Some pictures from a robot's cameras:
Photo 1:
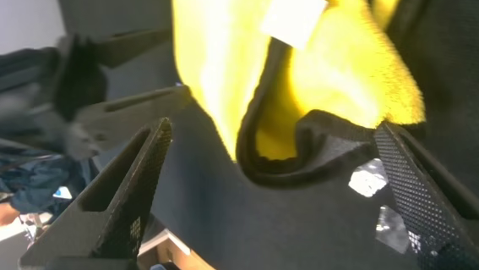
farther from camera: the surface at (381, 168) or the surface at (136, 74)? the surface at (136, 74)
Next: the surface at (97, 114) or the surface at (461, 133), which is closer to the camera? the surface at (461, 133)
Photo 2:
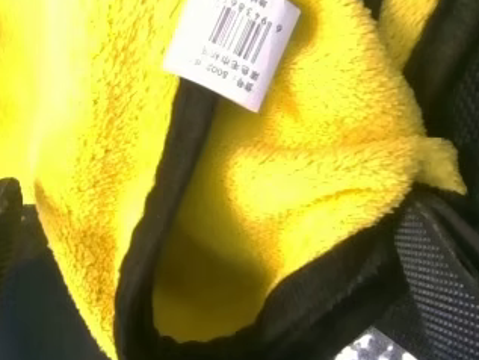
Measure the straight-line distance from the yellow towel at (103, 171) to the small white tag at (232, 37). 4 cm
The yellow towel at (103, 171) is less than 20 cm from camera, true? yes
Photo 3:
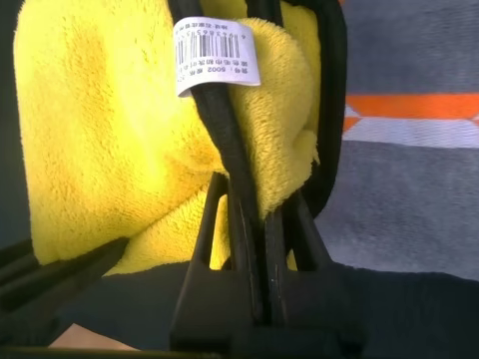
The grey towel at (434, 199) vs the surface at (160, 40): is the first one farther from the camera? yes
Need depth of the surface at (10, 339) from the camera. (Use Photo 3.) 13 cm
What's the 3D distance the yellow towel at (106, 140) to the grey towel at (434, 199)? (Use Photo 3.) 22 cm
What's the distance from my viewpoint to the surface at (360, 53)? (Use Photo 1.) 12 cm
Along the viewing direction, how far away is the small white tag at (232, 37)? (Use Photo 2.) 10 cm
